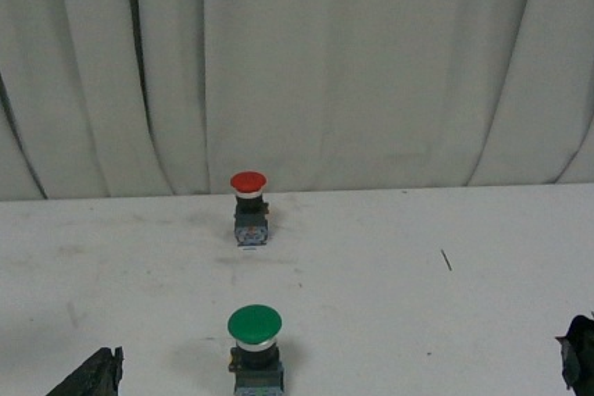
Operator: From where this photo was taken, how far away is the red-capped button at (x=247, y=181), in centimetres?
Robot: About 58.0 centimetres from the camera.
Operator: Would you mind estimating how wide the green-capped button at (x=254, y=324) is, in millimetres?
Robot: That'd be about 37 millimetres.
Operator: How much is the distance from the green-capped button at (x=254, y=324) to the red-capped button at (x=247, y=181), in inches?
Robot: Straight line: 8.9 inches.
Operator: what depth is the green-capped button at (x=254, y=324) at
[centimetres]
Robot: Looks like 38.5 centimetres.
